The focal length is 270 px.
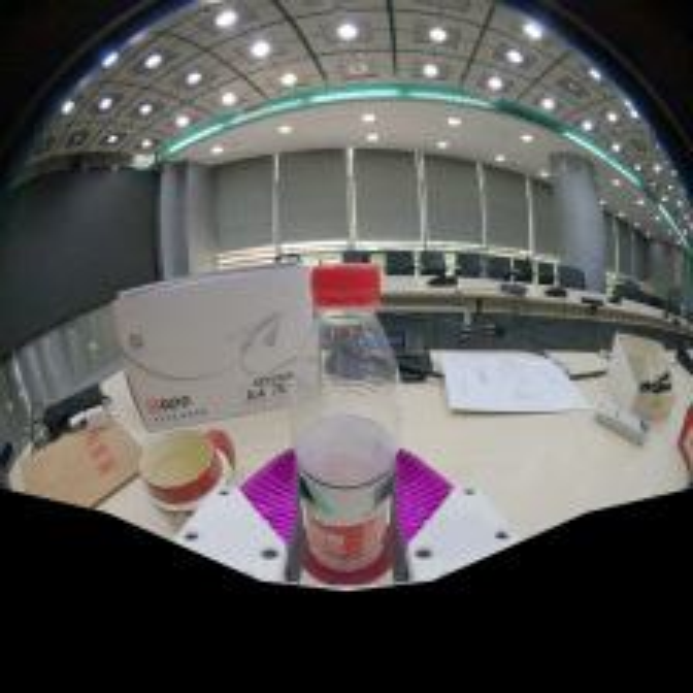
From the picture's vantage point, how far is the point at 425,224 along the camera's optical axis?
4658mm

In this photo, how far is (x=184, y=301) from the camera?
307mm

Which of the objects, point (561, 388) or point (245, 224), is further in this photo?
point (245, 224)

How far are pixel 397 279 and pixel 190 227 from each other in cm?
375.7

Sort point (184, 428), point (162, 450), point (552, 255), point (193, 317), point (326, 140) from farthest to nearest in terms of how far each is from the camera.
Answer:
point (552, 255)
point (326, 140)
point (184, 428)
point (193, 317)
point (162, 450)

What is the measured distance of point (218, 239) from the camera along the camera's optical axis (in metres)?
4.609

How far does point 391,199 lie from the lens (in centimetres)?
447.7

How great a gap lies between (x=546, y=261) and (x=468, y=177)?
2672mm

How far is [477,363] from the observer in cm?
51.5

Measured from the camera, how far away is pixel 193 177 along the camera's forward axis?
3.450 metres

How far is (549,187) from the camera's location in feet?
13.469

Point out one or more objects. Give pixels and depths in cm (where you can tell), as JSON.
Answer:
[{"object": "cup", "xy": [187, 468], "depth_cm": 16.8}, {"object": "white box", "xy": [211, 348], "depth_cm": 34.3}, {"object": "clear plastic water bottle", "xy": [348, 419]}, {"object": "pale table", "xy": [542, 450], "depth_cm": 27.0}]

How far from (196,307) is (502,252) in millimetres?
6003

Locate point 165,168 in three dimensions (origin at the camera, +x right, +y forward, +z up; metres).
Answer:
(-3.015, 2.875, 2.911)

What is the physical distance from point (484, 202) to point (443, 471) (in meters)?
5.820

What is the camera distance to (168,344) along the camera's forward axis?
0.315 metres

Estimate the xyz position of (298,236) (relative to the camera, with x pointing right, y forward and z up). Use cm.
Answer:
(-92.2, 468.8, 201.1)

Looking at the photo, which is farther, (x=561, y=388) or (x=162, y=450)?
(x=561, y=388)
